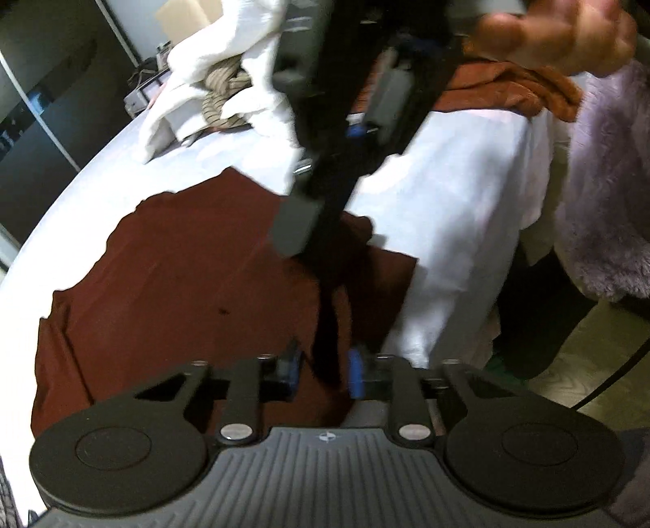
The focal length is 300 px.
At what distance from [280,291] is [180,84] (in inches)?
20.97

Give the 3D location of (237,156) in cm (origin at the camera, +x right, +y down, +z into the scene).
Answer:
(-12.6, -15.7, 39.0)

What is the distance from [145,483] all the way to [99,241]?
0.539 meters

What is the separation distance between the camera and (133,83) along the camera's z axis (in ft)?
4.740

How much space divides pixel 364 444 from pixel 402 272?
156 millimetres

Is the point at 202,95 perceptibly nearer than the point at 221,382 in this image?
No

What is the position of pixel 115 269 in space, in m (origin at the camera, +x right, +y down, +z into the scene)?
(-0.280, 0.001, 0.327)

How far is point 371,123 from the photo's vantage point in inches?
6.24

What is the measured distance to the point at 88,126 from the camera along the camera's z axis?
1545mm

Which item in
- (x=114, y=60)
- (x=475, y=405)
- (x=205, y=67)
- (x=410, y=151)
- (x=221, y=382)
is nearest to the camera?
(x=475, y=405)

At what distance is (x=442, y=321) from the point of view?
19.5 centimetres

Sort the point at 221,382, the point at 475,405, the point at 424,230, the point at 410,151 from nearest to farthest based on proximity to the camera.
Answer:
1. the point at 475,405
2. the point at 221,382
3. the point at 424,230
4. the point at 410,151

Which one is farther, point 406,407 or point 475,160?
point 475,160

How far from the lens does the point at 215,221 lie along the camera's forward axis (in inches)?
11.64

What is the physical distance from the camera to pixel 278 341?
19.7cm

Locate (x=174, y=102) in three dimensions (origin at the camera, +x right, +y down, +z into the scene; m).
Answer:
(-0.294, -0.318, 0.459)

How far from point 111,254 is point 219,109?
28.5 centimetres

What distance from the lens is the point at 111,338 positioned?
25.6cm

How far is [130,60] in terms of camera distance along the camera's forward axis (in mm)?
1547

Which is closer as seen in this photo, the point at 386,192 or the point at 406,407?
the point at 406,407

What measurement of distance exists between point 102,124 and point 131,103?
45.4 centimetres

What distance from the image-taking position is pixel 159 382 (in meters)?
0.077

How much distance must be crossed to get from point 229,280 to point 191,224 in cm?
11.3
